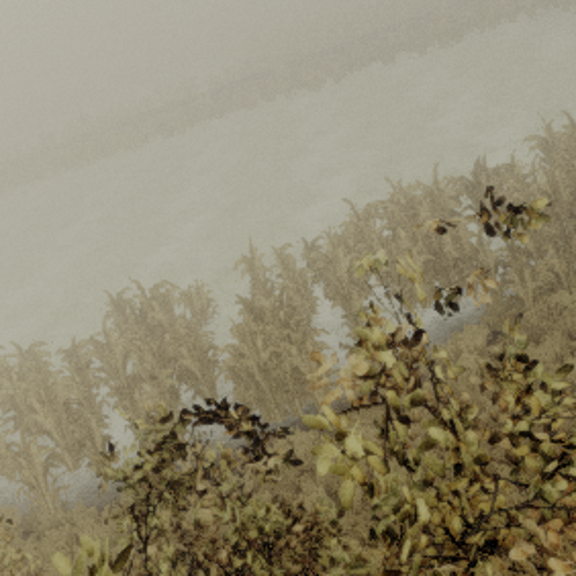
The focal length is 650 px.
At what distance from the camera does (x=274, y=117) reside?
33.8 metres

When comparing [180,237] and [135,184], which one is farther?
[135,184]

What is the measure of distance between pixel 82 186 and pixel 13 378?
76.1 feet

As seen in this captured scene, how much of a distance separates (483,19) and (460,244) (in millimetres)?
25005

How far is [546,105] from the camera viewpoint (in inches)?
913

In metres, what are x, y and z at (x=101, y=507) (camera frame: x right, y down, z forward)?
(-3.13, 3.53, 11.16)

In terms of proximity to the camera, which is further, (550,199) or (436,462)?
(550,199)

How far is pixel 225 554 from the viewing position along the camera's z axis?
16.0 ft

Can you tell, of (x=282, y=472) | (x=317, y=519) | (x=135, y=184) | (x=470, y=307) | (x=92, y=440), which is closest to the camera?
(x=317, y=519)

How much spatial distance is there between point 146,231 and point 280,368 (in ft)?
47.6

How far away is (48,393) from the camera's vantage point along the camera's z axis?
1160cm

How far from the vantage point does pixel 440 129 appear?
24.4 meters

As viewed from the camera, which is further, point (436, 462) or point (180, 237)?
point (180, 237)

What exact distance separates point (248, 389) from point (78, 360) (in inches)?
174

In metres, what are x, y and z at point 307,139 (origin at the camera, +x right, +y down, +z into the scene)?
(0.80, -6.57, 28.56)

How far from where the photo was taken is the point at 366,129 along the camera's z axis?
27184 millimetres

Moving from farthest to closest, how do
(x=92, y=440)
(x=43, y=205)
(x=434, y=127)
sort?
(x=43, y=205) > (x=434, y=127) > (x=92, y=440)

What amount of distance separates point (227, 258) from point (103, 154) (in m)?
20.2

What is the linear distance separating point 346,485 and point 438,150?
21.1 m

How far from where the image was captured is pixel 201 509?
4.52 m

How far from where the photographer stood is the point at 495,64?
29058 millimetres
